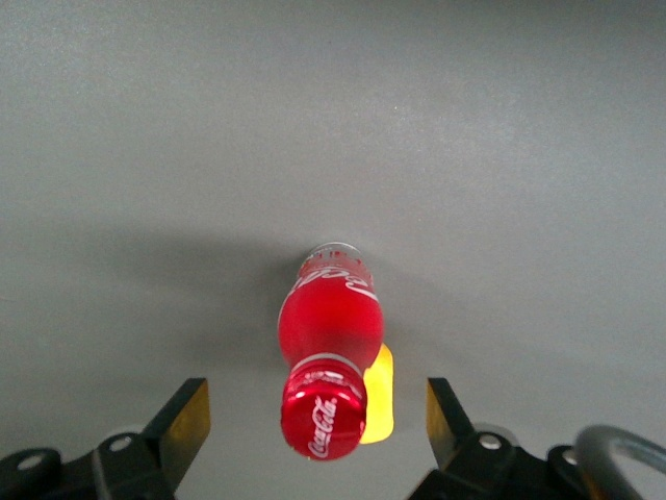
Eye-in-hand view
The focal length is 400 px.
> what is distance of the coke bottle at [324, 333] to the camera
Around 15.0 centimeters
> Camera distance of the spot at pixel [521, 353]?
Around 30.8 centimeters
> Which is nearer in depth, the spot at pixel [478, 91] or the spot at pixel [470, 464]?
The spot at pixel [470, 464]
